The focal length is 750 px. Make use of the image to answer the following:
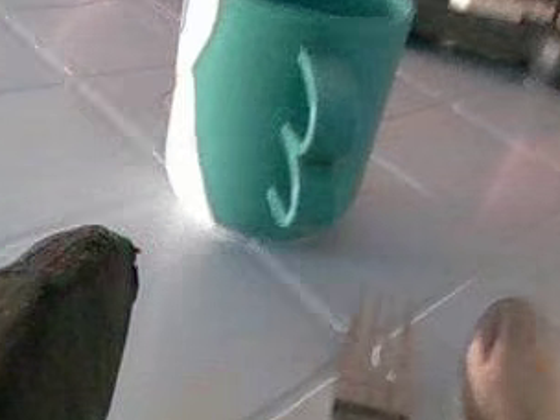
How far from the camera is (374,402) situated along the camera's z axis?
8.80 inches

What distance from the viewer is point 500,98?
497 millimetres

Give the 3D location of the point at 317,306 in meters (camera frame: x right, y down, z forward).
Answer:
(0.014, 0.034, 0.261)

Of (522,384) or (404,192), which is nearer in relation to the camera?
(522,384)

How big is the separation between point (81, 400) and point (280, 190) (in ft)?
0.58

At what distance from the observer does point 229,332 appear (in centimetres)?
24.1

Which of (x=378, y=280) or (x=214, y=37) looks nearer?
(x=214, y=37)

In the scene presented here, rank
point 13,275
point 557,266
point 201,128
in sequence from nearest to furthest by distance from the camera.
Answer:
1. point 13,275
2. point 201,128
3. point 557,266

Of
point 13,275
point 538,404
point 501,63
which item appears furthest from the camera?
point 501,63

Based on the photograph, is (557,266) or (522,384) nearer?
(522,384)

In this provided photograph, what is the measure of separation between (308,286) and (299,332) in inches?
1.04

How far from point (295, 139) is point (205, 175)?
1.82 inches

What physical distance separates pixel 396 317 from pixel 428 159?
14.4 centimetres

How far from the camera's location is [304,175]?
0.23 m

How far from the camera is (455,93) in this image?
0.49m

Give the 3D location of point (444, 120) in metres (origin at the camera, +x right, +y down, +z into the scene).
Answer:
(0.099, -0.054, 0.443)

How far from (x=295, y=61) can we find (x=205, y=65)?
3.4 centimetres

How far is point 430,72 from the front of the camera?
51.3cm

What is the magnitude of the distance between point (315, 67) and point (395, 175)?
5.79 inches

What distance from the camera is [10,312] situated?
0.07m

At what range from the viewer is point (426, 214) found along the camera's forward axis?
1.099ft

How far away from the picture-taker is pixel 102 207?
0.29 metres

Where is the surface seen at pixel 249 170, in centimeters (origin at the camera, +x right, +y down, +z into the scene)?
(-1.0, -1.4, 25.7)
